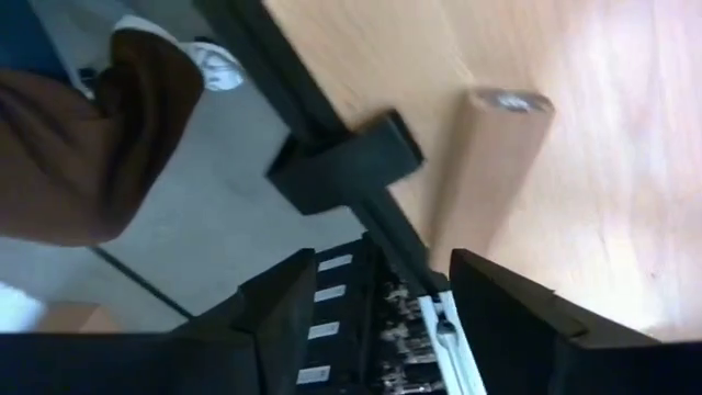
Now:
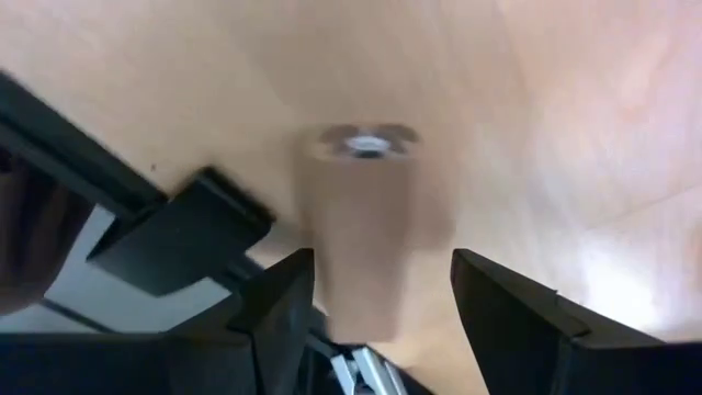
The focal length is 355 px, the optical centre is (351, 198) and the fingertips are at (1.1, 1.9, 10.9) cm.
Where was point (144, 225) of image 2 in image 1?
[323, 154]
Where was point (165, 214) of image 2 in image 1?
[347, 145]
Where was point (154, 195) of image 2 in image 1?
[336, 127]
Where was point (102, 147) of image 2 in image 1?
[313, 80]
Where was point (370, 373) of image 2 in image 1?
[453, 314]
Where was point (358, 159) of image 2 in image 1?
[509, 112]
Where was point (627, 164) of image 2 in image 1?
out of view
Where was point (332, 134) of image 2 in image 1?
[492, 91]
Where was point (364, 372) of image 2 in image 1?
[448, 312]
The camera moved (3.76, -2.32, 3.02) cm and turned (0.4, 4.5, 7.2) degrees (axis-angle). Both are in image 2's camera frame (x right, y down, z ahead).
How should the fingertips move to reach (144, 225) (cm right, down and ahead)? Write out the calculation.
Same point in image 1: (323, 154)
Lens distortion: small
Corrected for the turn = (323, 154) rotated by (-0.4, -4.5, -7.2) degrees = (290, 162)
Parallax in x = 290 - 144 = 146 px
Pixels from centre = 290 - 351 = -61 px
Depth = (focal length × move right - pixels from centre × move ahead) / parallax = (355 × 3.76 - (-61) × 3.02) / 146 = (1334.8 - (-184.22)) / 146 = 1519.02 / 146 = 10.4 cm
Right of the camera = (x - centre x) × depth / focal length = (144 - 351) × 10.4 / 355 = -6.1 cm
Down from the camera = (y - centre y) × depth / focal length = (225 - 198) × 10.4 / 355 = 0.8 cm
From the fingertips = (right, down, depth) - fingertips = (-6.1, 0.8, 10.4) - (1.1, 1.9, 10.9) = (-7.2, -1.1, -0.5) cm
Between the fingers? no
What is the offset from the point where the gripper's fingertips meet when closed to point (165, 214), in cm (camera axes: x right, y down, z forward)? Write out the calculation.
Same point in image 1: (347, 145)
Lens distortion: small
Corrected for the turn = (347, 145) rotated by (-0.4, -4.5, -7.2) degrees = (313, 150)
Parallax in x = 313 - 165 = 148 px
Pixels from centre = 313 - 351 = -38 px
Depth = (focal length × move right - pixels from centre × move ahead) / parallax = (355 × 3.76 - (-38) × 3.02) / 148 = (1334.8 - (-114.76)) / 148 = 1449.56 / 148 = 9.8 cm
Right of the camera = (x - centre x) × depth / focal length = (165 - 351) × 9.8 / 355 = -5.1 cm
Down from the camera = (y - centre y) × depth / focal length = (214 - 198) × 9.8 / 355 = 0.4 cm
From the fingertips = (right, down, depth) - fingertips = (-5.1, 0.4, 9.8) - (1.1, 1.9, 10.9) = (-6.2, -1.5, -1.1) cm
Between the fingers? no
